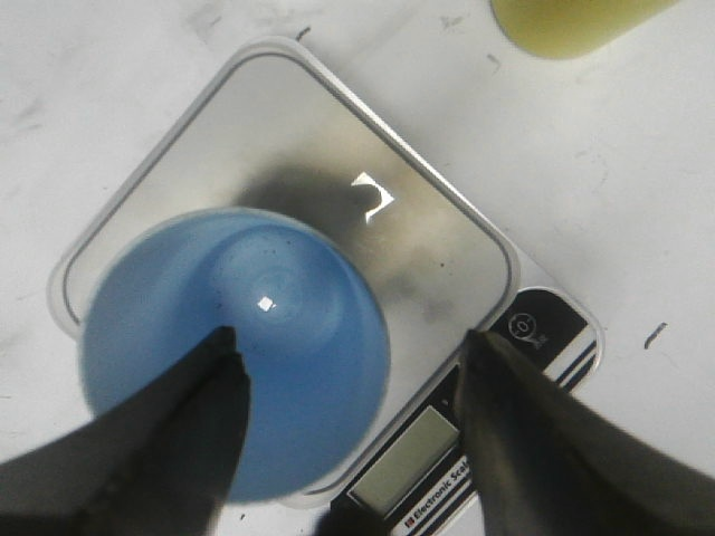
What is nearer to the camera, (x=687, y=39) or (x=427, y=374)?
(x=427, y=374)

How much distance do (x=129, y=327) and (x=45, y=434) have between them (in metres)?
0.15

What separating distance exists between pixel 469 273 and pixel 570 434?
13.8 centimetres

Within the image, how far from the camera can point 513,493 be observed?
0.298 ft

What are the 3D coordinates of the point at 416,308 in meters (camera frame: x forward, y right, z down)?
(0.214, 0.023, 0.026)

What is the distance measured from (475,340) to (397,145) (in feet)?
0.36

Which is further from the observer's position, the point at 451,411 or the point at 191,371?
the point at 451,411

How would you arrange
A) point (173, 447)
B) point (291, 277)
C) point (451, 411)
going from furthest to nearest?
point (451, 411) → point (291, 277) → point (173, 447)

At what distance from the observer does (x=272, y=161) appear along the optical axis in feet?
0.68

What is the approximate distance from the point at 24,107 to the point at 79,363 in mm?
157

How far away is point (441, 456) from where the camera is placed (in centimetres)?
23.5

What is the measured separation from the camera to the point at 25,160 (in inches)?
9.30

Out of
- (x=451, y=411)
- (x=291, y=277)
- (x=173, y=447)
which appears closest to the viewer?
(x=173, y=447)

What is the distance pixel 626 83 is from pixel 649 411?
5.82 inches

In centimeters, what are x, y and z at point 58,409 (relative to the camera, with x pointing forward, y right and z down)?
(25.0, -13.6, 7.5)

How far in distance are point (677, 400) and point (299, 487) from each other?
0.20 m

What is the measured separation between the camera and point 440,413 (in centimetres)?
23.4

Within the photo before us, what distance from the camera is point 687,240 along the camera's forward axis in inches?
9.69

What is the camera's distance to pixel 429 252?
21.2cm

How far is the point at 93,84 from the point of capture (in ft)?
0.77

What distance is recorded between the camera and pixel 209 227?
16.8 centimetres

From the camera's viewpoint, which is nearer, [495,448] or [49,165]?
[495,448]

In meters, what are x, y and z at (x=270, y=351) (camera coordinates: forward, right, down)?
(0.205, -0.033, 0.040)
